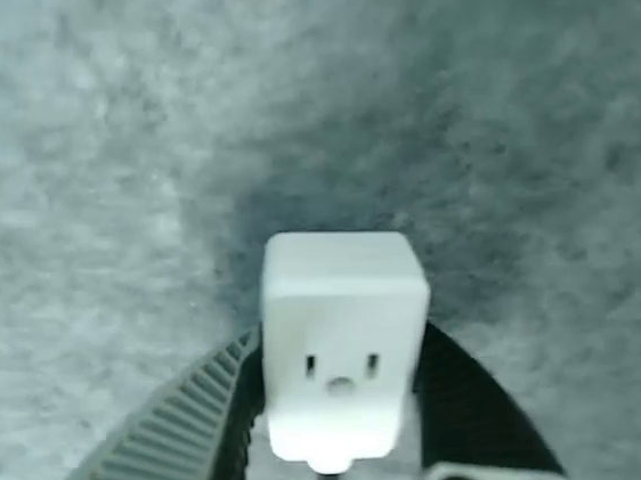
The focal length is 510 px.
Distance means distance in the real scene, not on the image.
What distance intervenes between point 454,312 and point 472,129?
0.042 meters

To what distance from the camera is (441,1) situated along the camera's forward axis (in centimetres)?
8.5

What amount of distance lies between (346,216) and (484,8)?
0.143 feet

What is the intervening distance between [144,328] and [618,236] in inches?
4.07

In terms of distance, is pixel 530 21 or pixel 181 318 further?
pixel 181 318

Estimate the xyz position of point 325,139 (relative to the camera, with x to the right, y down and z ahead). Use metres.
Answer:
(0.001, -0.019, 0.095)

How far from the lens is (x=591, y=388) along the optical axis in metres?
0.127

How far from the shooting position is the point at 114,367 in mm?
118

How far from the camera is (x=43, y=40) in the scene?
8.6 centimetres

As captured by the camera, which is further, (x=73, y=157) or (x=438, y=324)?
(x=438, y=324)

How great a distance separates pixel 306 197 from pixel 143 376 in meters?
0.059

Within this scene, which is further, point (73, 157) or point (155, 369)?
point (155, 369)

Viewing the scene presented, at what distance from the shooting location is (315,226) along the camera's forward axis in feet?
0.343

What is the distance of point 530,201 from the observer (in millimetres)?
103

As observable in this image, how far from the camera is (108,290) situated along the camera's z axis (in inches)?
4.27

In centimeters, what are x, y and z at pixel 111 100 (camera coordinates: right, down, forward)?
(-3.7, -2.4, 9.1)

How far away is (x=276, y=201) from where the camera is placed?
10.1 centimetres

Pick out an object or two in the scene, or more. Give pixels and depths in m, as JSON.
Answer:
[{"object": "white outlet socket", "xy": [341, 318], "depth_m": 0.094}]
